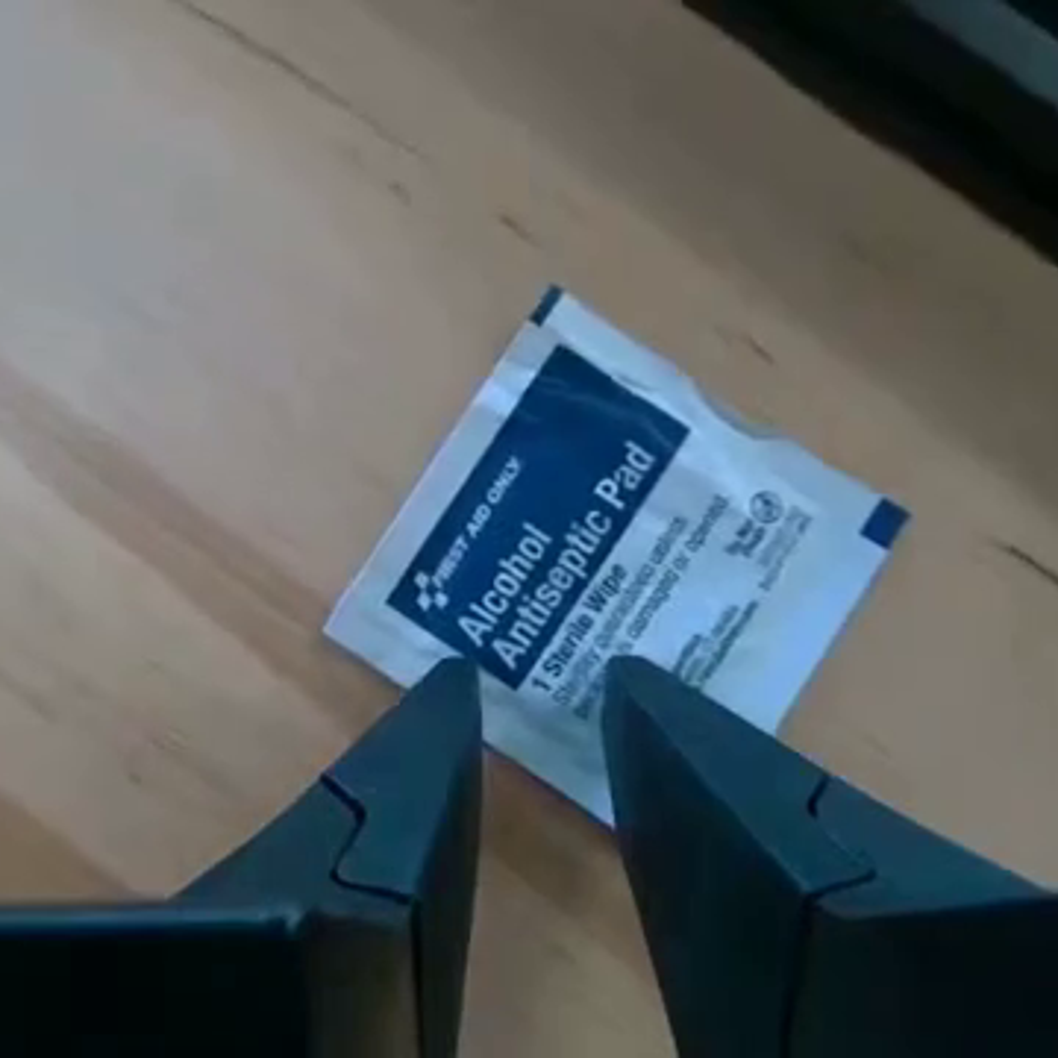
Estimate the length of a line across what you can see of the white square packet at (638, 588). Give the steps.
Physical size ~ 4.9 cm
Edges: (436, 455), (797, 694)
Apparent size = sqrt((797 - 436)**2 + (694 - 455)**2) = 433 px
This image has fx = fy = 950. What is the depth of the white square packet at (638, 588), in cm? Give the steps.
Depth = focal length * physical size / apparent size = 950 * 4.9 / 433 = 10.8 cm
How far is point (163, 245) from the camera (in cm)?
11.3
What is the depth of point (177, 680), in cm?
11.0
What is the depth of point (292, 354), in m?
0.111
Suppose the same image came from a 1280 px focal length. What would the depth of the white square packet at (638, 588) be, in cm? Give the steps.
Depth = focal length * physical size / apparent size = 1280 * 4.9 / 433 = 14.5 cm
